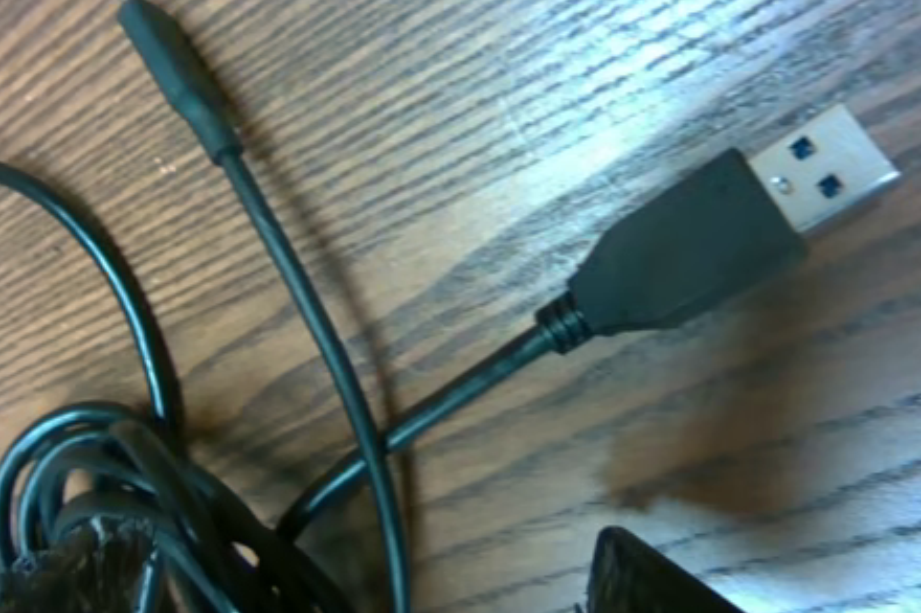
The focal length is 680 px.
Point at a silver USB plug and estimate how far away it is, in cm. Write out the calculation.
Position in the image: (825, 170)
Opposite edges: (798, 127), (849, 208)
Span in pixels = sqrt((849 - 798)^2 + (208 - 127)^2) = 96 px
Real span ≈ 1.2 cm
Distance = focal length * real span / span in pixels = 680 * 1.2 / 96 = 8.5 cm
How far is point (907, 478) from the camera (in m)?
0.094
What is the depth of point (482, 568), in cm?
12.5
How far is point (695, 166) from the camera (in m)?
0.098
